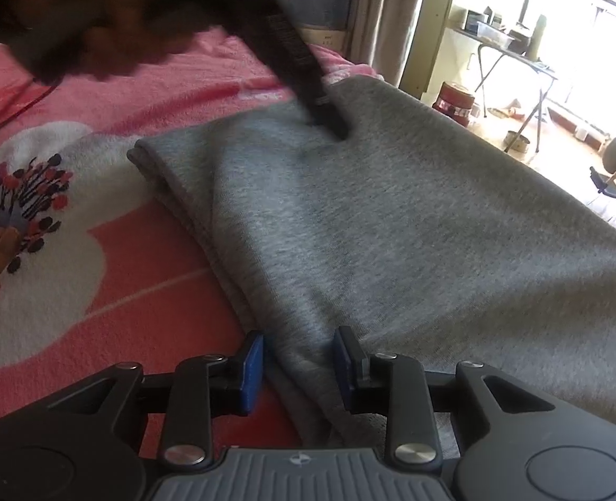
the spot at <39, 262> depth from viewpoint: 18.4 centimetres.
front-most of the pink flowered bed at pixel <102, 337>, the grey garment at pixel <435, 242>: The pink flowered bed.
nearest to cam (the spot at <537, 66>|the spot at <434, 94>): The spot at <537, 66>.
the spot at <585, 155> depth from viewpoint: 203.3 centimetres.
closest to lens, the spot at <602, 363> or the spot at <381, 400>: The spot at <381, 400>.
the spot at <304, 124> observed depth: 28.1 centimetres.
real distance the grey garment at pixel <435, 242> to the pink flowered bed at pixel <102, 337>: 17.6 centimetres.
